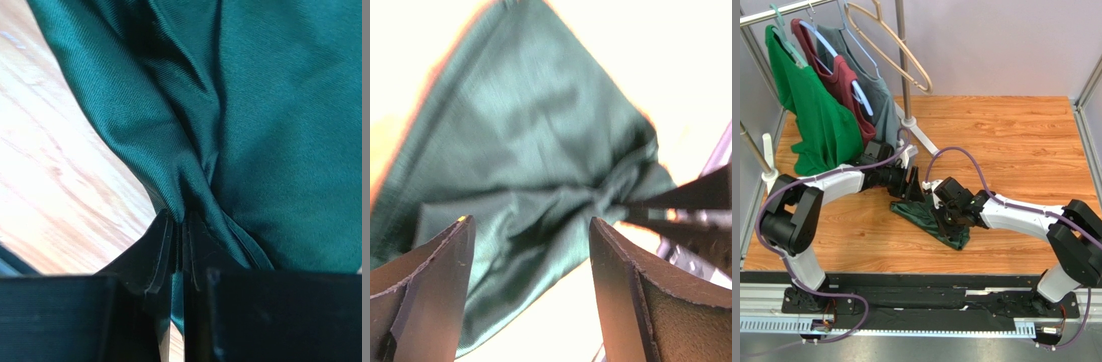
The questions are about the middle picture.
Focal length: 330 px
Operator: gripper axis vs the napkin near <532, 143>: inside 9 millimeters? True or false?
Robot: False
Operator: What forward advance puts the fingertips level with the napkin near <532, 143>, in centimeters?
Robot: 7.6 centimeters
